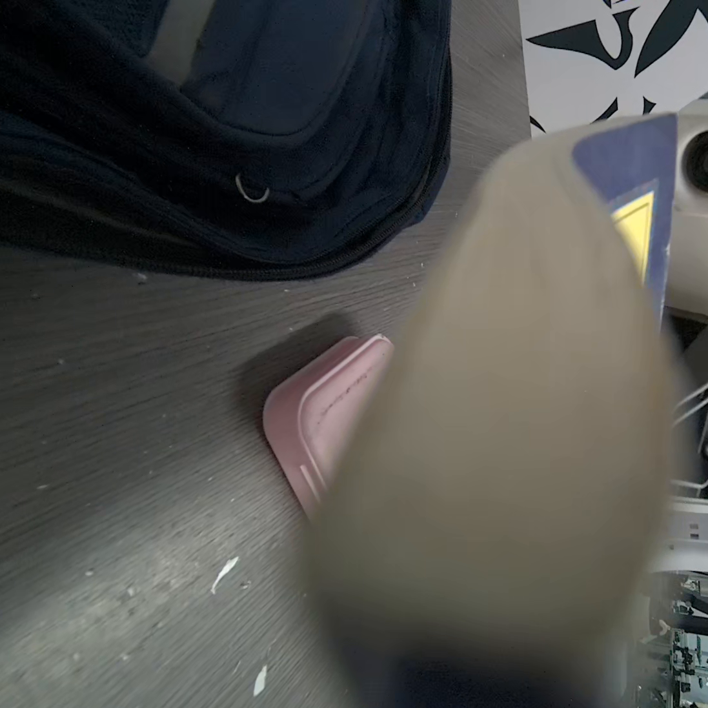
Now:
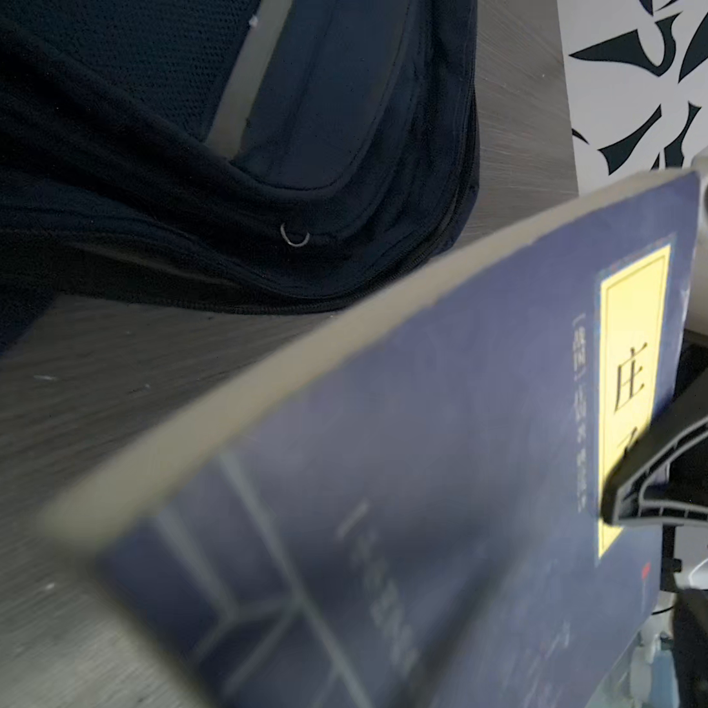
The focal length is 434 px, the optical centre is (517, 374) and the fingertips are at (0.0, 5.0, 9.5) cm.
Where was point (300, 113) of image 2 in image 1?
[261, 44]
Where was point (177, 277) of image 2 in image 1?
[110, 227]
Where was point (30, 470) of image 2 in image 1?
out of view
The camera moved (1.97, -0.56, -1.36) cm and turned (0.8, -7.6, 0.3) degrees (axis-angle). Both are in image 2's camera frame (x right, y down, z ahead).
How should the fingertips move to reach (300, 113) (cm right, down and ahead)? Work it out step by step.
Match in image 1: (261, 44)
Lens distortion: small
Corrected for the turn = (261, 44) rotated by (-0.8, 7.6, -0.3) degrees = (334, 75)
Parallax in y = 75 - 113 = -38 px
Pixels from centre = 75 - 374 = -299 px
Depth = (focal length * move down - pixels from centre * move ahead) / parallax = (434 * (-0.56) - (-299) * (-1.36)) / (-38) = (-243.04 - 406.64) / (-38) = -649.68 / (-38) = 17.1 cm
Right of the camera ≈ -8.6 cm
Down from the camera ≈ -9.7 cm
Offset = (right, down, depth) - fingertips = (-8.6, -9.7, 17.1) - (0.0, 5.0, 9.5) = (-8.6, -14.7, 7.6) cm
Between the fingers? no
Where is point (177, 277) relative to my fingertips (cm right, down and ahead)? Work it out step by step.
Match in image 1: (110, 227)
Lens distortion: small
Corrected for the turn = (110, 227) rotated by (-0.8, 7.6, -0.3) degrees = (207, 250)
Parallax in x = 207 - 177 = 30 px
Pixels from centre = 207 - 517 = -310 px
Depth = (focal length * move right - pixels from centre * move ahead) / parallax = (434 * 1.97 - (-310) * (-1.36)) / 30 = (854.98 - 421.6) / 30 = 433.38 / 30 = 14.4 cm
Right of the camera ≈ -11.3 cm
Down from the camera ≈ -3.0 cm
Offset = (right, down, depth) - fingertips = (-11.3, -3.0, 14.4) - (0.0, 5.0, 9.5) = (-11.3, -8.0, 4.9) cm
Between the fingers? no
